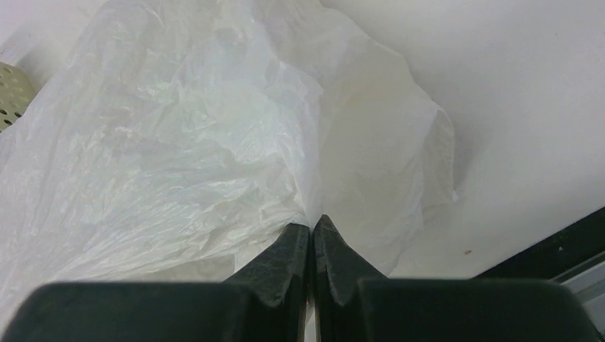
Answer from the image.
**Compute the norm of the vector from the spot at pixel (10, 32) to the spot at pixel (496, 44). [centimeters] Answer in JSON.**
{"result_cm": 55.7}

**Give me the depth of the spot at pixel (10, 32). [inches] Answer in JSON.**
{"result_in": 18.6}

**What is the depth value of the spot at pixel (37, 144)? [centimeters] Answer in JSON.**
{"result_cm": 23.0}

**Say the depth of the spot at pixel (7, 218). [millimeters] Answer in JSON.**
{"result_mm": 234}

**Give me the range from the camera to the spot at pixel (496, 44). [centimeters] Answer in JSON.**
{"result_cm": 28.6}

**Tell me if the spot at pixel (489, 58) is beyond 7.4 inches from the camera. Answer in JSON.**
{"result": true}

